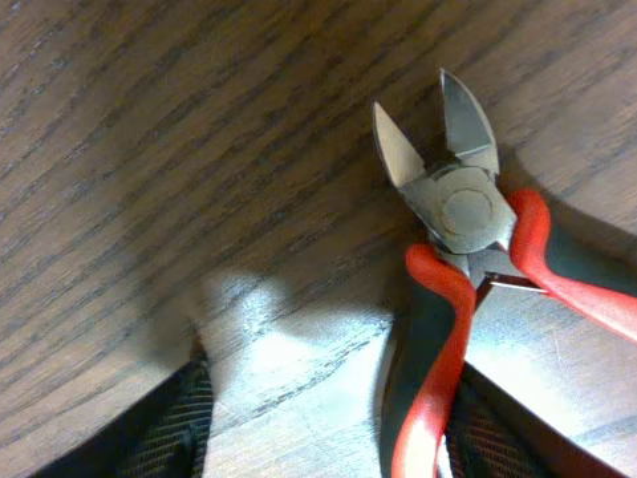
**How far is pixel (417, 259) from me, looking through this camera in metres? Format: JSON**
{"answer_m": 0.08}

**How far is pixel (599, 410) from me, looking through this camera in metres? Format: JSON**
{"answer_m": 0.10}

**How far is pixel (178, 379) from me, looking through this camera in metres? Format: JSON**
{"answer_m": 0.08}

**How far is pixel (101, 82) from me, looking through this camera in metres? Format: JSON**
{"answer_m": 0.07}

**How far is pixel (56, 37) from me, looking through this camera in metres? Format: JSON**
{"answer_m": 0.07}

